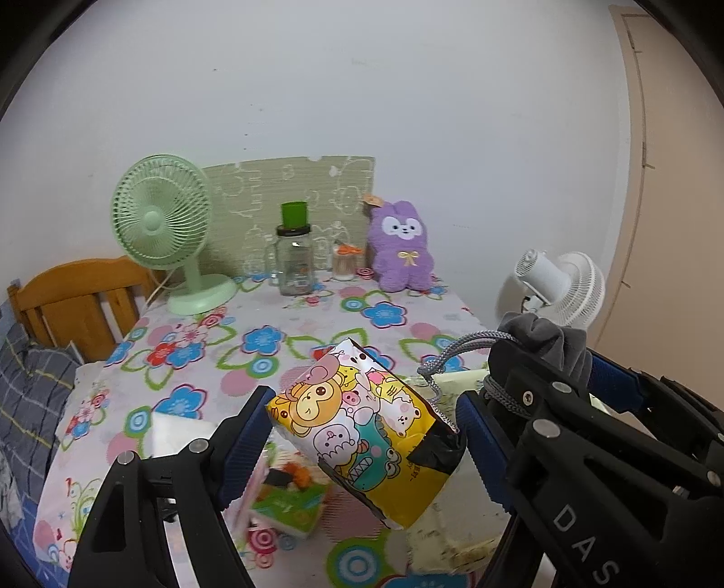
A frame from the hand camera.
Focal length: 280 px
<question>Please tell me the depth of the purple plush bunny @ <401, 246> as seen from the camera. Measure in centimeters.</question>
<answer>57.3 centimeters.</answer>
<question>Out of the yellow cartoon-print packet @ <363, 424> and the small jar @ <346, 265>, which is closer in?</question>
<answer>The yellow cartoon-print packet.</answer>
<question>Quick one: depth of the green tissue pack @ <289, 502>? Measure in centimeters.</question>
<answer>18.8 centimeters.</answer>
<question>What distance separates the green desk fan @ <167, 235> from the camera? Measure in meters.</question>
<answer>0.369 meters.</answer>
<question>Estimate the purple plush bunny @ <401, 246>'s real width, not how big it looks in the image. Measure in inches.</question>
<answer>5.4 inches.</answer>
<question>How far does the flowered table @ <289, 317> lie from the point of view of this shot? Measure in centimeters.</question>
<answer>49.0 centimeters.</answer>
